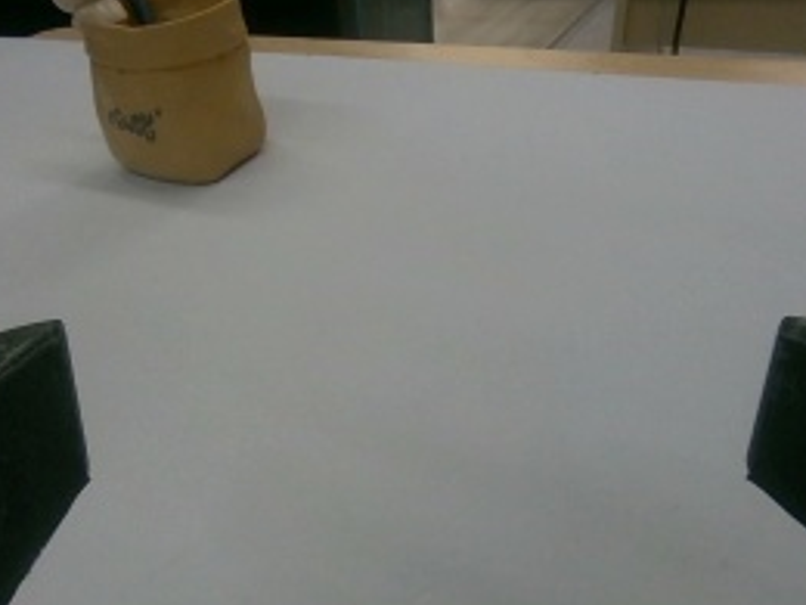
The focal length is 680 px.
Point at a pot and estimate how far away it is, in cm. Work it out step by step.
Pixel: (175, 85)
Edge pixels: (94, 104), (249, 71)
Size in pixels = √((249 - 94)² + (104 - 71)²) = 158 px
True size ≈ 7.8 cm
Depth = focal length × true size / size in pixels = 680 × 7.8 / 158 = 33.6 cm
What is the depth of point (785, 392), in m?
0.082
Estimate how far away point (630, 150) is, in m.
0.310
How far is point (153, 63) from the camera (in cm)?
30.1
